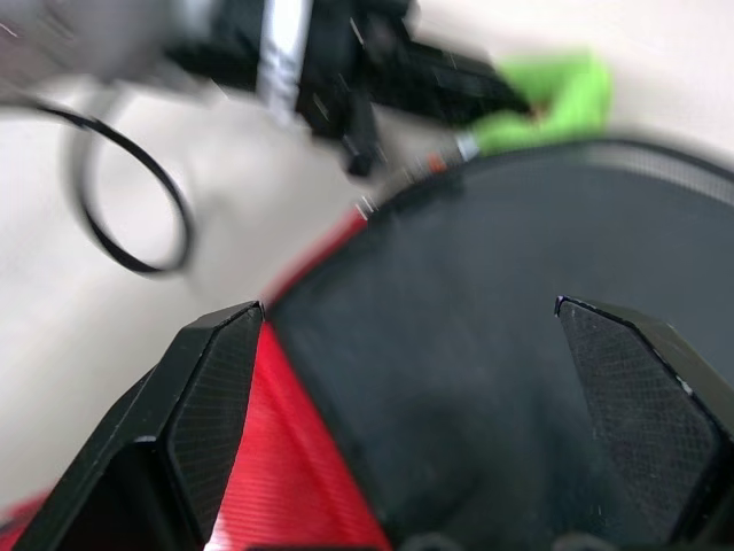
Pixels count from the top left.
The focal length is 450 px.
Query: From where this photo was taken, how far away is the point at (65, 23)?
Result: 5.9 in.
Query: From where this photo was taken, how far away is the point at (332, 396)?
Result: 6.1 in.
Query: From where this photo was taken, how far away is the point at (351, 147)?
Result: 7.3 in.
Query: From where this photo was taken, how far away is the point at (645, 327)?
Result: 3.1 in.
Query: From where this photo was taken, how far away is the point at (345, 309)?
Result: 6.8 in.
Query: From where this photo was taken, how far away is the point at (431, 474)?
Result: 5.6 in.
